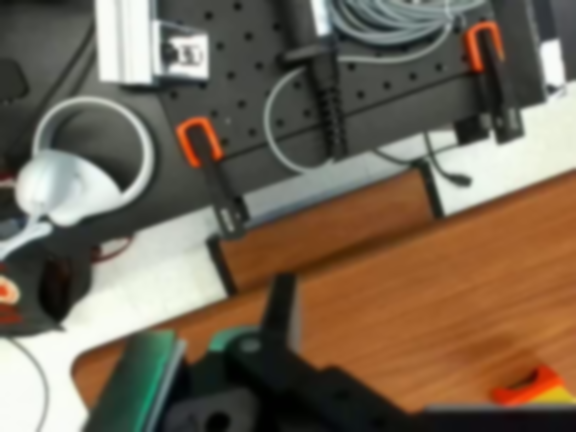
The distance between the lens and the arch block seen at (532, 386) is 48.5 cm.
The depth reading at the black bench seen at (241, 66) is 47.6 cm.
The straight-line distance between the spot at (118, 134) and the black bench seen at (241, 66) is 12.2 cm.
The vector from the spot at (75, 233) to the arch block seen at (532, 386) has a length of 45.2 cm.
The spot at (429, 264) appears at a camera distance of 48.3 cm.
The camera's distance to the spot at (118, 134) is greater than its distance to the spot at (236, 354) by 37.5 cm.
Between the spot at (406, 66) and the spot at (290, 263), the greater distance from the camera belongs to the spot at (290, 263).
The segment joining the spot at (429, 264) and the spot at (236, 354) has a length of 39.9 cm.
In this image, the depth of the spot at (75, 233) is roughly 49.9 cm.
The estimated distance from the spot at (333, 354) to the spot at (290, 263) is 75.8 cm.
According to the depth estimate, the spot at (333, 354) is 49.4 cm from the camera.
